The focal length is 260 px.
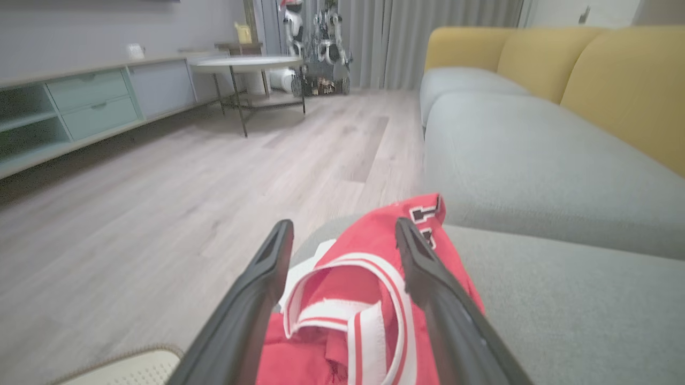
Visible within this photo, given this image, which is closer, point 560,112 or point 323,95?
point 560,112

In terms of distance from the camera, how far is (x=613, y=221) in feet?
1.47

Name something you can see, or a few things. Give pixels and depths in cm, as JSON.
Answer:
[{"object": "garment", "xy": [347, 299], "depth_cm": 18.9}, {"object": "table", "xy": [246, 64], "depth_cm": 161.4}, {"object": "cabinet", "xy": [69, 106], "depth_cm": 125.0}]

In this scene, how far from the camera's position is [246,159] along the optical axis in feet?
4.93

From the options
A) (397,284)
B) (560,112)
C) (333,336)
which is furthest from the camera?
(560,112)

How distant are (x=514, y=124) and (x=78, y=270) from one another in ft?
4.75

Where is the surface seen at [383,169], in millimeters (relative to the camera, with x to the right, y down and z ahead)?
(218, -185, 1387)

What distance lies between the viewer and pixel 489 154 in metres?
0.64

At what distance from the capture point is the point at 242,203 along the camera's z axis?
3.649ft

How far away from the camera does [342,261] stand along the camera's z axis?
207mm

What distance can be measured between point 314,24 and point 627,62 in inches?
116.08

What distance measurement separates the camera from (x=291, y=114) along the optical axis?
2319 millimetres

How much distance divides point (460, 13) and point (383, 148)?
243.1 cm

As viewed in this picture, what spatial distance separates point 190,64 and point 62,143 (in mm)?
1010

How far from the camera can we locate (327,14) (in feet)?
9.27

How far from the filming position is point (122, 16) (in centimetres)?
170.9

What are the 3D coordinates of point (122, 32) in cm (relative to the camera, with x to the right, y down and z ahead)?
(-153.3, -120.1, 172.8)

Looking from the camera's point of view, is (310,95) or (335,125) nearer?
(335,125)
